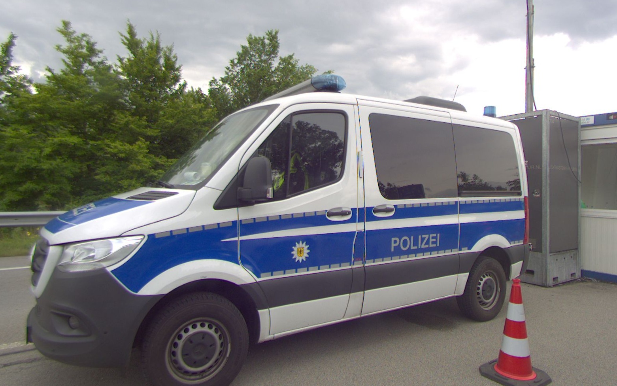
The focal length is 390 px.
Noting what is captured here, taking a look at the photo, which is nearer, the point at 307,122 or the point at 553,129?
the point at 307,122

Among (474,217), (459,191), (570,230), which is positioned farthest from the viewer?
(570,230)

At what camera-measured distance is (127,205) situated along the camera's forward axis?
105 inches

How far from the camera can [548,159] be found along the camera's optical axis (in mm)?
5966

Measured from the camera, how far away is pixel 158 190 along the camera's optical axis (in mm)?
2757

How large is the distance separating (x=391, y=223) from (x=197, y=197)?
179cm

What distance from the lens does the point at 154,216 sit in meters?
2.63

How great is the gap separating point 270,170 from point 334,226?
1766mm

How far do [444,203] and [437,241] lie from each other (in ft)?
1.30

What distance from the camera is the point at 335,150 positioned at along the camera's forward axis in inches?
147

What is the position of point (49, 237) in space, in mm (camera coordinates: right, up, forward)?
(-1655, -271, 2593)

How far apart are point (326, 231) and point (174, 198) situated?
1196 millimetres

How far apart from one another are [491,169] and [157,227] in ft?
12.0

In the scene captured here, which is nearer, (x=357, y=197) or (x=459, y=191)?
(x=357, y=197)

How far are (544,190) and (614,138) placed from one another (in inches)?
66.5

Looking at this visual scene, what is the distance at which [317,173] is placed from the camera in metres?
3.57

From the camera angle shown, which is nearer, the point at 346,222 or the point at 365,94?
the point at 346,222

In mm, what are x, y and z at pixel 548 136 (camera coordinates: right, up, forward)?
(3851, 872, 6031)

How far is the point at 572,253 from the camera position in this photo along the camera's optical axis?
6573 mm

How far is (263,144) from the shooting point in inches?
192

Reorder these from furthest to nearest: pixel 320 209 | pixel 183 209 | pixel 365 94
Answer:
1. pixel 365 94
2. pixel 320 209
3. pixel 183 209

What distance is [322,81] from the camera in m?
3.47

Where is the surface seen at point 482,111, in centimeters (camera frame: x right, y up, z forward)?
(227, 103, 494)
